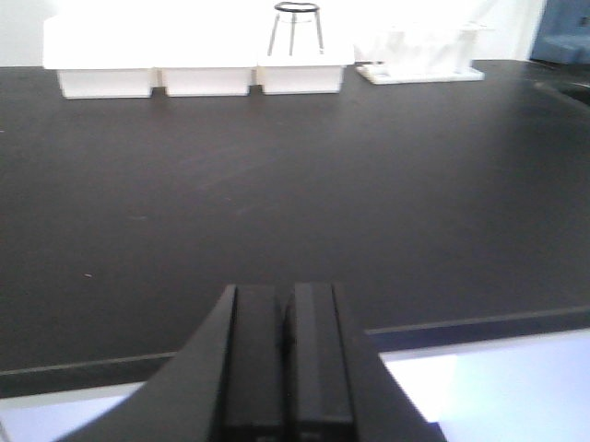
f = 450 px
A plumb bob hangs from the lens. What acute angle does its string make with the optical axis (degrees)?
57 degrees

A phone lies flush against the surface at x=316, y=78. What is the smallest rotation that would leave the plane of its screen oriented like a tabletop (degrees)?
79 degrees

